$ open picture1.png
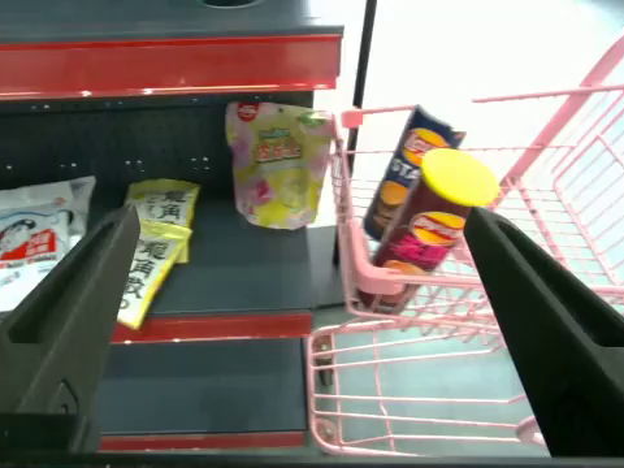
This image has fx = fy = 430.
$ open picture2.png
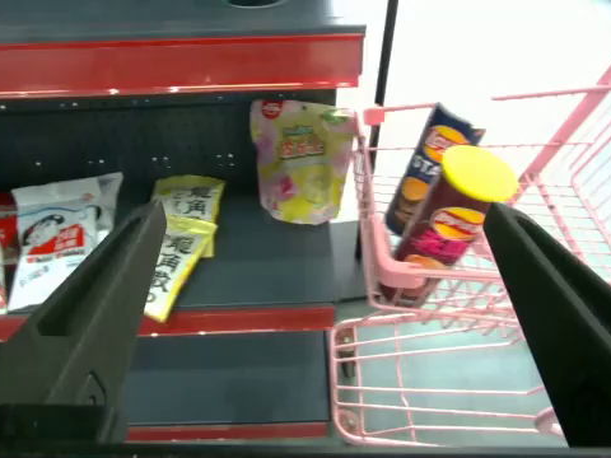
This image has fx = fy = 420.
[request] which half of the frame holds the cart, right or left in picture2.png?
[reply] right
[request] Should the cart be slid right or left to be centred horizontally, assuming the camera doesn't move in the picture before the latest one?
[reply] left
